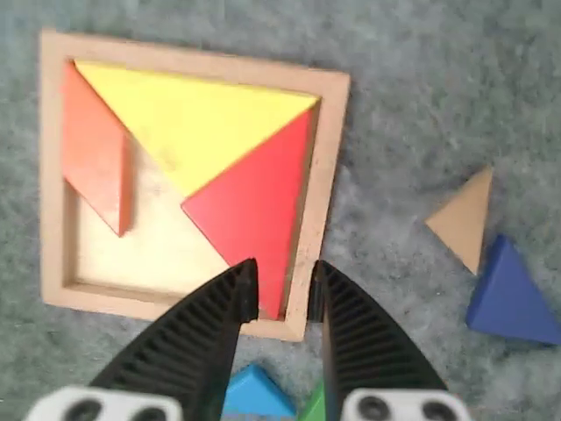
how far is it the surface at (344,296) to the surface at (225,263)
Approximately 8.7 cm.
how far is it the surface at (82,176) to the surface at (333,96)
Approximately 11.0 cm.
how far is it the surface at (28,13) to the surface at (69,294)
Approximately 12.2 cm.
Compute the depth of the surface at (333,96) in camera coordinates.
It's roughly 15.5 cm from the lens.
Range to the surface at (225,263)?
18.3 cm from the camera.
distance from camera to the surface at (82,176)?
Roughly 16.8 cm.
